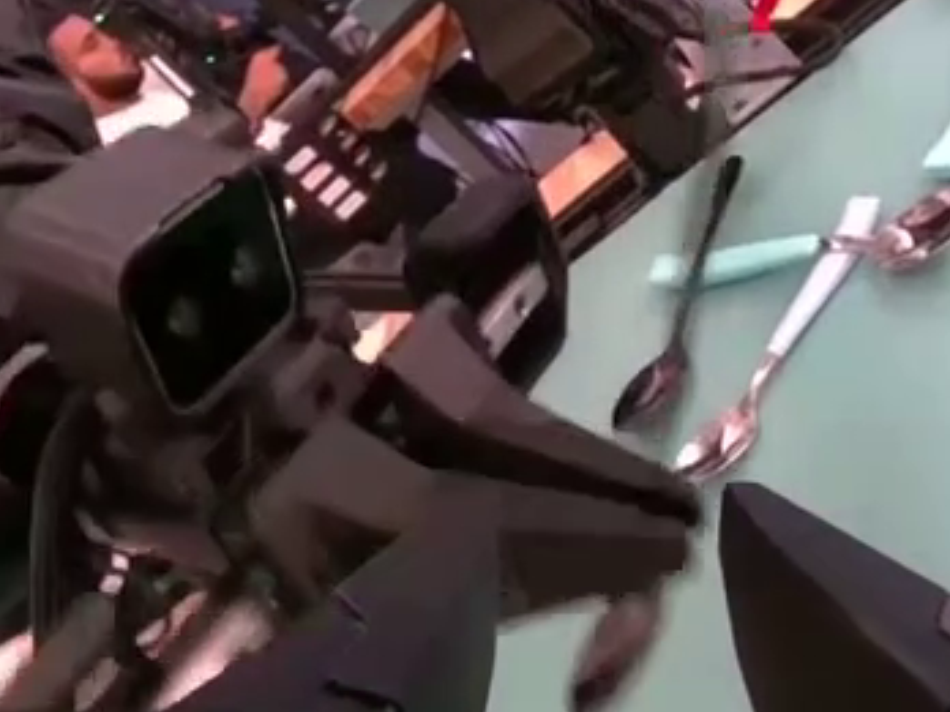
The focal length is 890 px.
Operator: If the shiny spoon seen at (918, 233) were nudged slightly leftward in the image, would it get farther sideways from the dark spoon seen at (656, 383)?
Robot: no
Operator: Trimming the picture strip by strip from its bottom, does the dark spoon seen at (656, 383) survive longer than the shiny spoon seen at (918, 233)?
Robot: no
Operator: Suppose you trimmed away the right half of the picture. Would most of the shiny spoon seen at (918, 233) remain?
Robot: no
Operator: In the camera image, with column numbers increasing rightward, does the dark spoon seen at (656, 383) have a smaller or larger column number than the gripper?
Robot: larger
